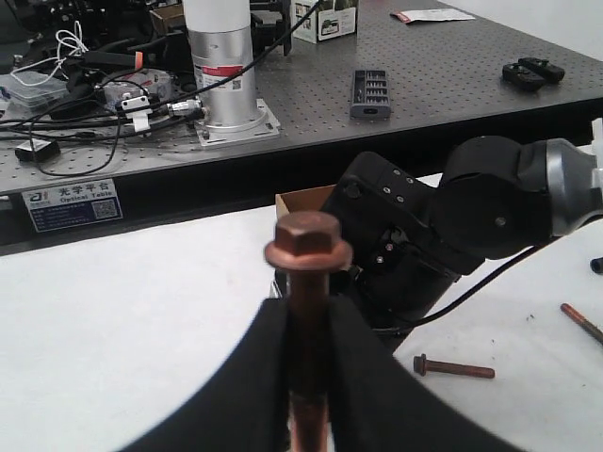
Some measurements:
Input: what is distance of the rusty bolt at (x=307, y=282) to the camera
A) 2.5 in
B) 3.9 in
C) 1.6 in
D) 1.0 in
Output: B
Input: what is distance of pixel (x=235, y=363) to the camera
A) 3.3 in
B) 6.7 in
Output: A
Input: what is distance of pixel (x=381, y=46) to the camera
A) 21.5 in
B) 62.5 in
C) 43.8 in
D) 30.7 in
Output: C
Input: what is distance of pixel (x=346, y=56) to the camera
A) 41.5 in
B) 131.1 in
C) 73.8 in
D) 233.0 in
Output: A
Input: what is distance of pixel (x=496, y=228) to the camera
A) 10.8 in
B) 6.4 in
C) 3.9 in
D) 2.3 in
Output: A
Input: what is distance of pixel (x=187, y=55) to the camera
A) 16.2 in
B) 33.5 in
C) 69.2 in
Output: B
